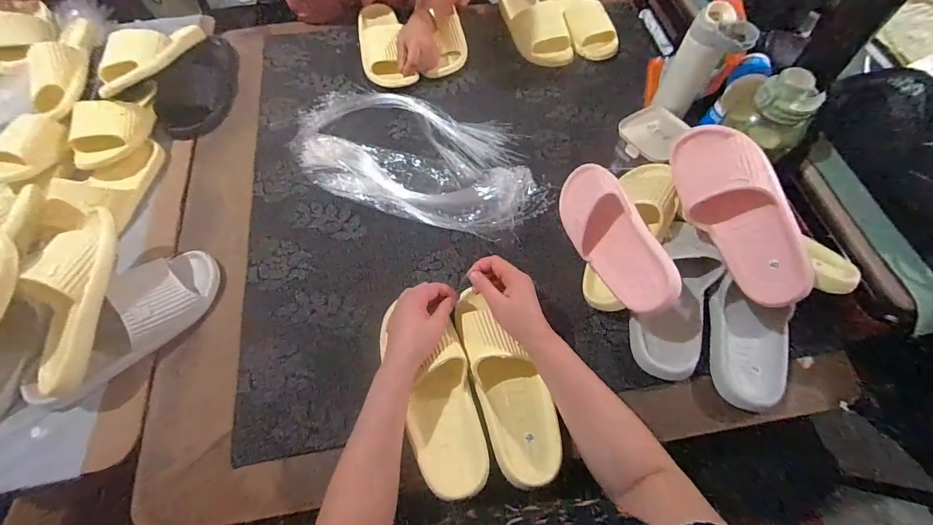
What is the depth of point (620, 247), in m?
0.54
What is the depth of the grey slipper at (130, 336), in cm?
56.4
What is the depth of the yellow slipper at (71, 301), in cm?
52.6
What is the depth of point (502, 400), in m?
0.50
